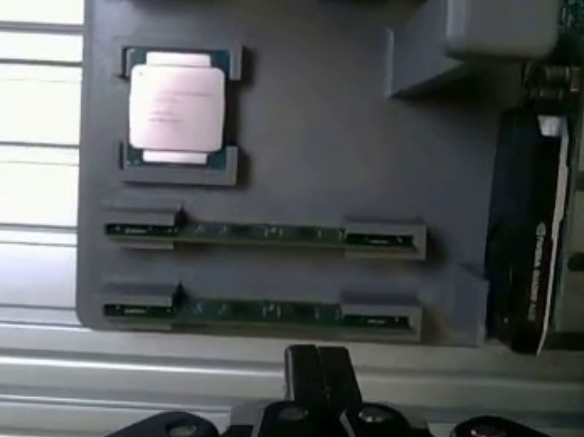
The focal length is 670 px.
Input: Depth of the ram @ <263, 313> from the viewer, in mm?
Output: 304 millimeters
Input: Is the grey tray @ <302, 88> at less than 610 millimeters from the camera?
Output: yes
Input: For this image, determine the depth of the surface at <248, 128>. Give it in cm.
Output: 31 centimeters
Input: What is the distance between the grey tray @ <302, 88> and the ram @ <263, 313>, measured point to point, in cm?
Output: 11 centimeters
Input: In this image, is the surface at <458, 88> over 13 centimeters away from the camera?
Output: yes
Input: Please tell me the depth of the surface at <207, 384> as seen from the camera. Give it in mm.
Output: 326 millimeters
